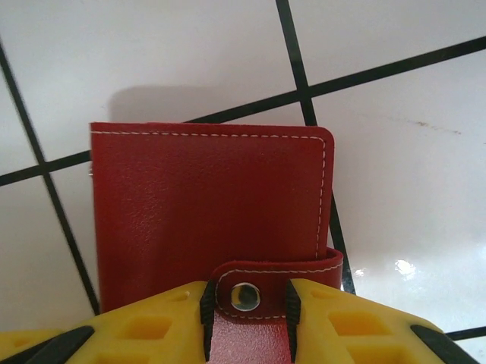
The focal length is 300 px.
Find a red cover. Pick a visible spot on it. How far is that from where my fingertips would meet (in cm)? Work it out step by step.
Where the fingertips would meet: pixel (249, 295), depth ≈ 9.3 cm
Red cover: pixel (225, 204), depth ≈ 9.2 cm
Ahead = object depth - fingertip depth = 9.2 - 9.3 = -0.1 cm
Right of the fingertips ≈ -0.7 cm
Down from the fingertips ≈ -2.9 cm
Total distance = √(ahead² + right² + down²) = √((-0.1)² + (-0.7)² + (-2.9)²) = 3.0 cm
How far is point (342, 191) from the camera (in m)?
0.10
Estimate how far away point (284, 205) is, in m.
0.09
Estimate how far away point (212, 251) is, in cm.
9.4
